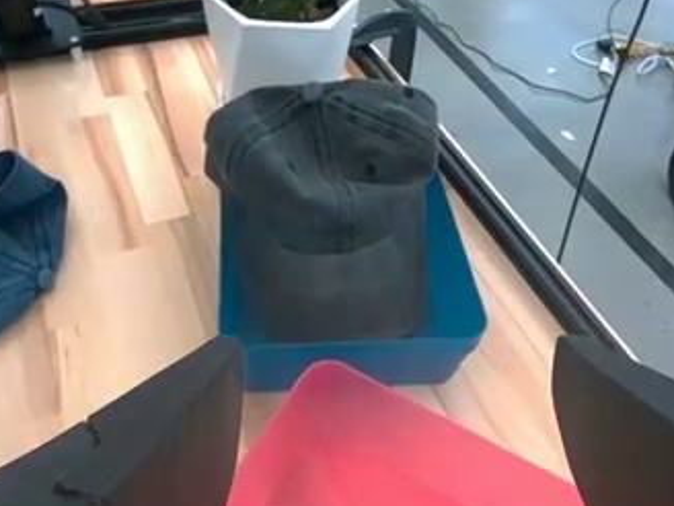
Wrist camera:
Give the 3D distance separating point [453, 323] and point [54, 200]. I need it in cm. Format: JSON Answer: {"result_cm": 34.9}
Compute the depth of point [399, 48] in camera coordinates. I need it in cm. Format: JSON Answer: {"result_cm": 83.4}
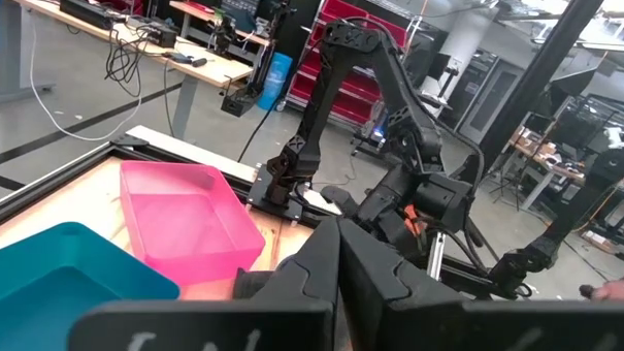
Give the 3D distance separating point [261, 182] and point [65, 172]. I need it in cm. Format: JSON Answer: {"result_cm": 38.2}
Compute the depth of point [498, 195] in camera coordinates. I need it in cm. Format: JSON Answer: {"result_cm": 514.6}
